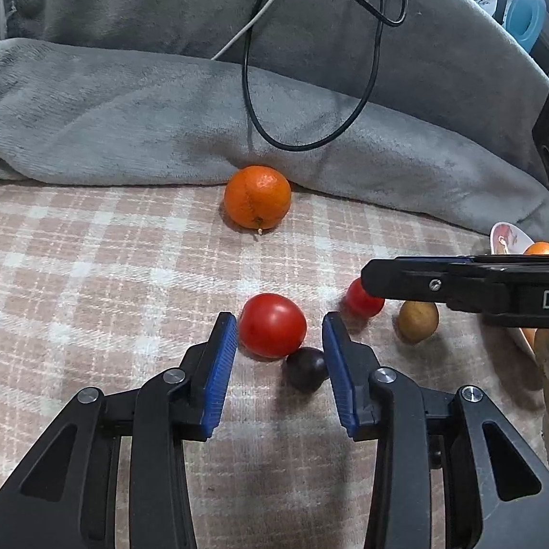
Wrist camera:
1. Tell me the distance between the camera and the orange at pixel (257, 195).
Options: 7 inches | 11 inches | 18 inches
7 inches
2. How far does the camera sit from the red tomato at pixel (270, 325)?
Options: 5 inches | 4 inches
5 inches
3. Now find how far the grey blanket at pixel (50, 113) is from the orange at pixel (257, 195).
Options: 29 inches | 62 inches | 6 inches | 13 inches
6 inches
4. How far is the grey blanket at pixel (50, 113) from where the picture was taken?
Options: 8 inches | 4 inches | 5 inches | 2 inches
5 inches
